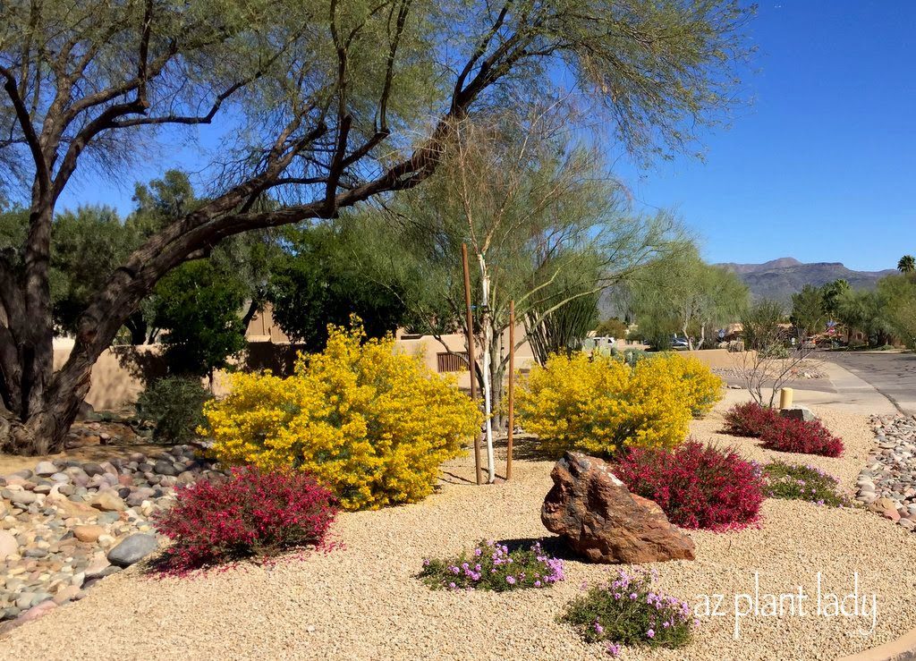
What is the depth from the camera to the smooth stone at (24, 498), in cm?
826.6
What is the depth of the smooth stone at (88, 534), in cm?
775.0
